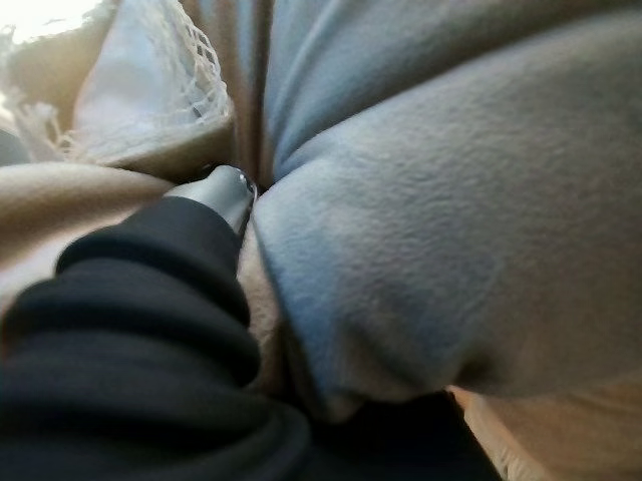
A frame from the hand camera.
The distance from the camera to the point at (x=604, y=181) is 2.2 inches.
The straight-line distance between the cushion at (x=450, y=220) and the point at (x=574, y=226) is 0.8 inches.
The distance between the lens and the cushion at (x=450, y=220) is 2.3 inches.
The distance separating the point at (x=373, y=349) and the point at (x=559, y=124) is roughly 2.0 inches.
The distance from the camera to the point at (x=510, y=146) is 2.2 inches.
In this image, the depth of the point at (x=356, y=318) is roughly 2.4 inches.
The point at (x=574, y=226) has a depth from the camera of 2.2 inches.
